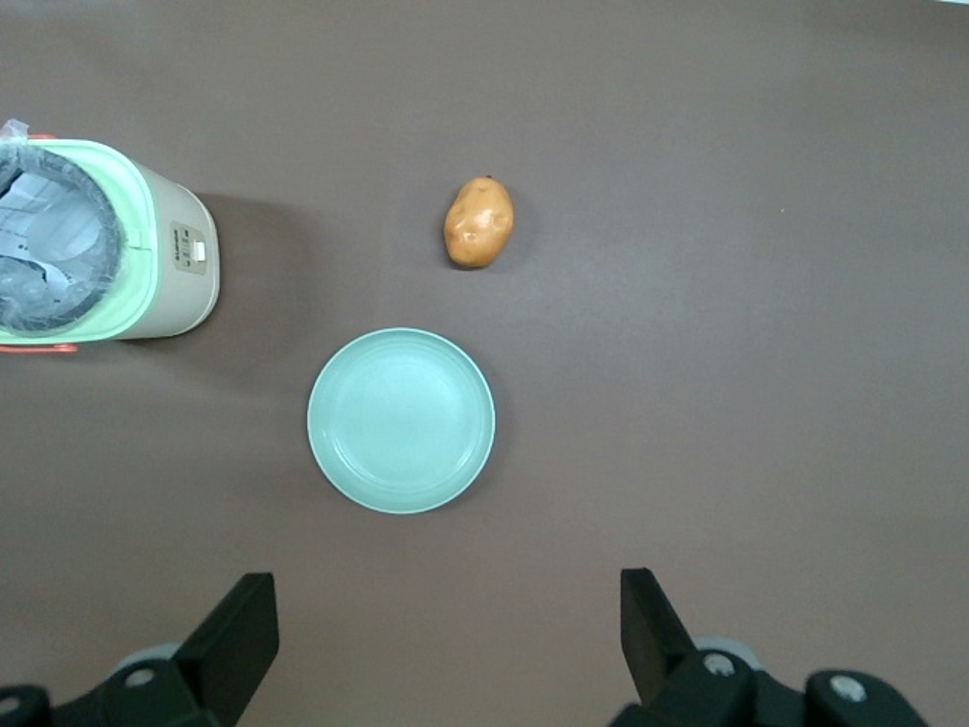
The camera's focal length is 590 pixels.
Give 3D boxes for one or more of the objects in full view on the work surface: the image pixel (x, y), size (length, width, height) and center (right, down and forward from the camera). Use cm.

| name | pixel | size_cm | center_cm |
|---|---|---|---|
| turquoise plate | [400, 420] | [19.4, 19.4, 1.8] | [-8.9, 6.3, 63.4] |

